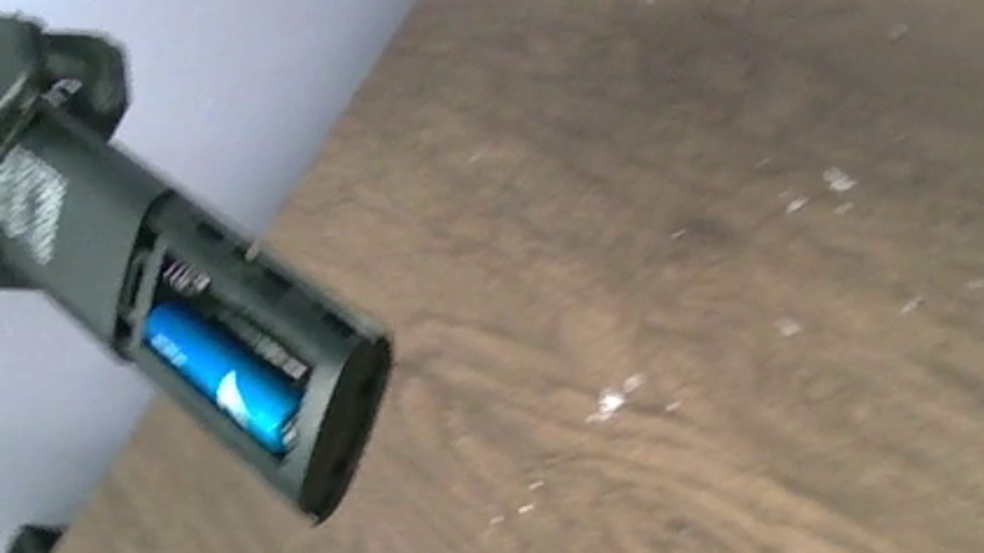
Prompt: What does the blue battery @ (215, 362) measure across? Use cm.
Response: ~1.2 cm.

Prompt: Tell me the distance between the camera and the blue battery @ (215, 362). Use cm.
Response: ~17.1 cm.

